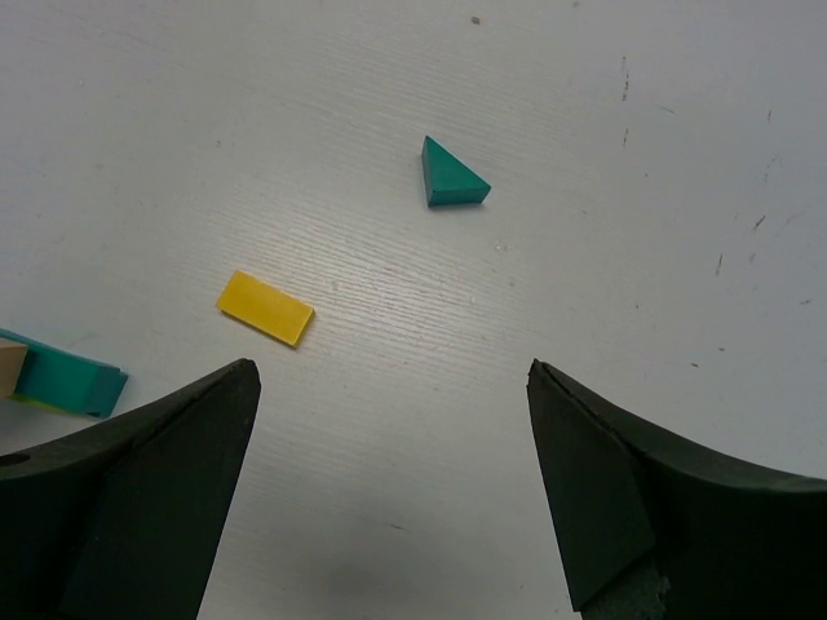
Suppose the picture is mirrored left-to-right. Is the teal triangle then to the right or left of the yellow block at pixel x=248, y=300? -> Left.
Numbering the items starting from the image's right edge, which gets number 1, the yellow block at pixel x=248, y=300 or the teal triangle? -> The teal triangle.
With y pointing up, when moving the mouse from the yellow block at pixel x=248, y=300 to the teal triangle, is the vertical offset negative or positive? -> Positive.
